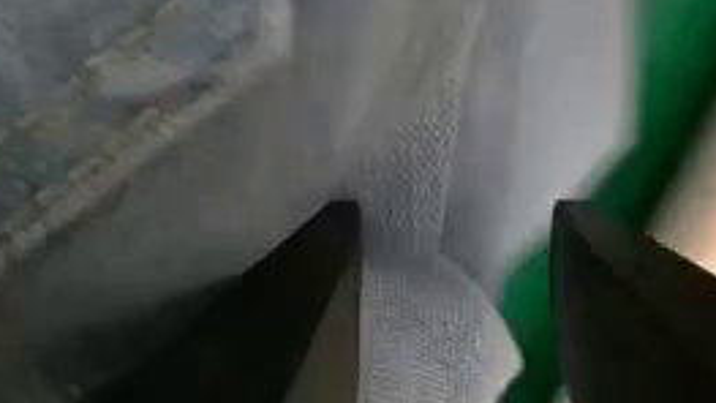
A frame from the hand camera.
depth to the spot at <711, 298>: 8 centimeters.
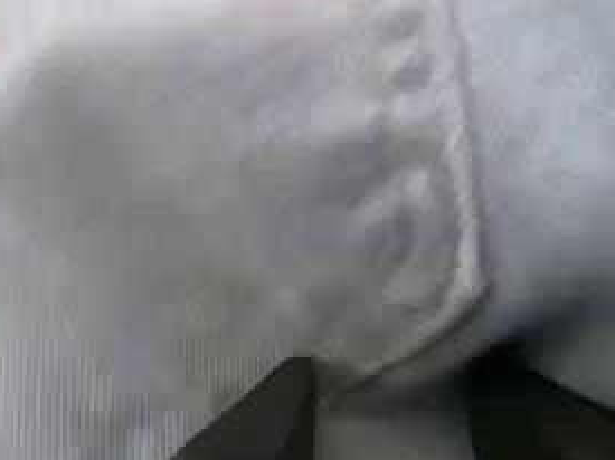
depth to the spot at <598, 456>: 7 centimeters.
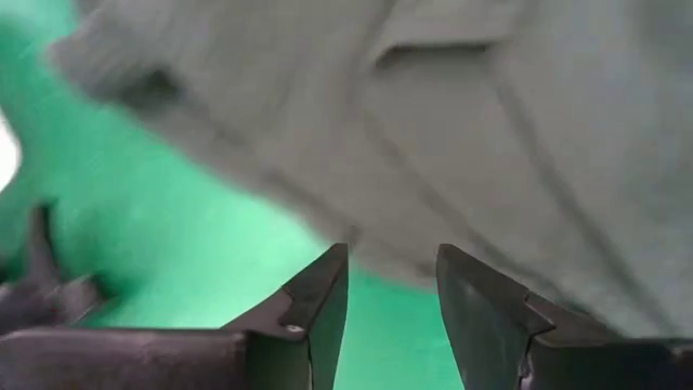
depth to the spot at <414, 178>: 15 centimeters.
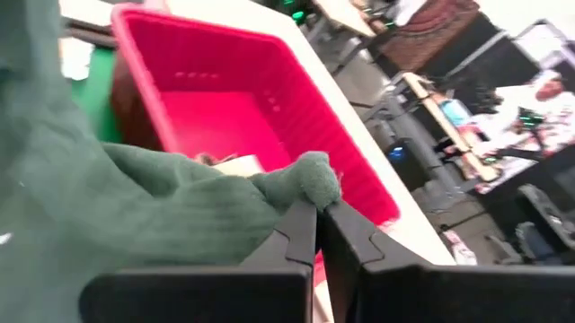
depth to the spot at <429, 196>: 282 centimeters.
